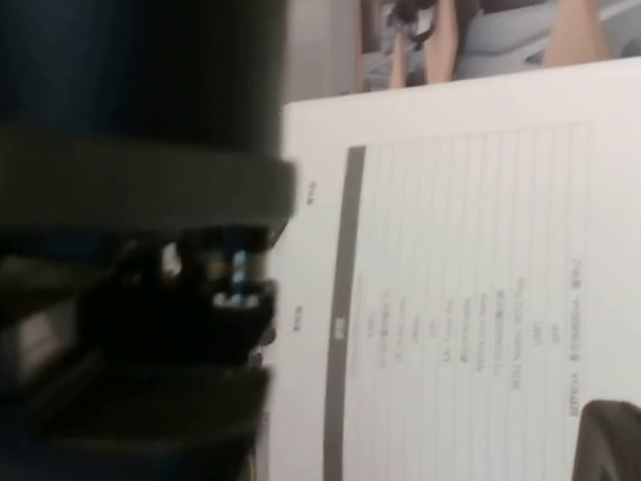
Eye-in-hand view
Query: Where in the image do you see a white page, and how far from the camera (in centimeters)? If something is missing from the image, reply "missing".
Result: (593,257), 26 cm
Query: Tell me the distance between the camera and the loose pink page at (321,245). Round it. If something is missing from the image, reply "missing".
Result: missing
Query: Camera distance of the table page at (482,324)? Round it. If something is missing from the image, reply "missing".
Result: Maybe 27 cm.
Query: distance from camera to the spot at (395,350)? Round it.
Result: I'd say 29 cm.
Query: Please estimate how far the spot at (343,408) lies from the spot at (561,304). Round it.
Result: Looks like 9 cm.
